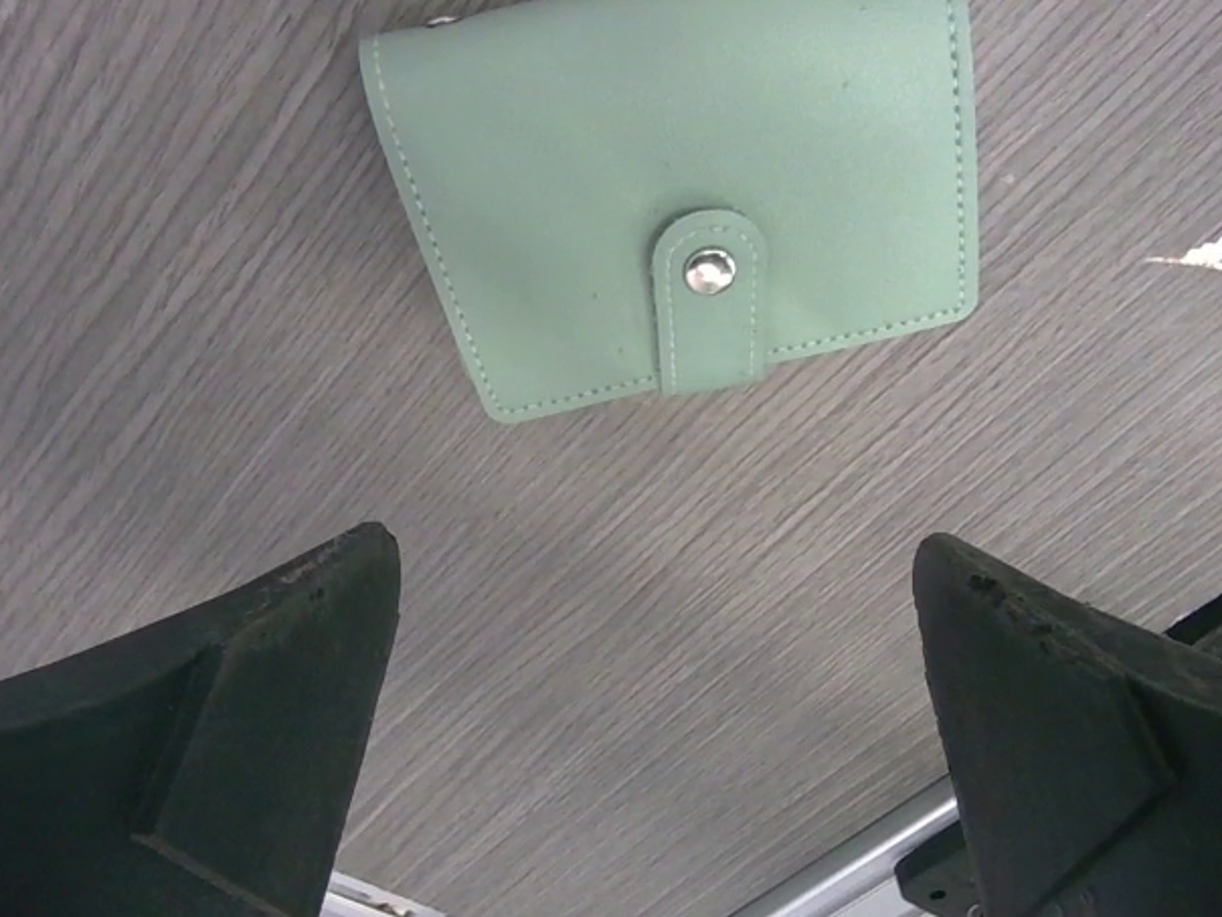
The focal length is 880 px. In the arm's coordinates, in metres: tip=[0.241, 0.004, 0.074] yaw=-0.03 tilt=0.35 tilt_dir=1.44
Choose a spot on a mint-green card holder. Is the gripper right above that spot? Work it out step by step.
Mint-green card holder: at (682, 138)
Where the gripper would land: (646, 376)
Offset right in the picture ≈ 0.006 m
Offset up in the picture ≈ 0.058 m
Picture right, in the arm's axes = (cos(yaw), sin(yaw)) = (cos(-0.03), sin(-0.03)) = (1.000, -0.030)
Picture up, in the arm's axes = (-sin(yaw), cos(yaw)) = (0.030, 1.000)
Move = offset right * picture right + offset up * picture up = 0.006 * (1.000, -0.030) + 0.058 * (0.030, 1.000) = (0.008, 0.058) m
Goal = tip + move = (0.241, 0.004) + (0.008, 0.058) = (0.249, 0.062) m
Distance to move = sqrt(0.008^2 + 0.058^2) = 0.059 m
Lined up (within 0.02 m)? 0.059 >= 0.02, so no
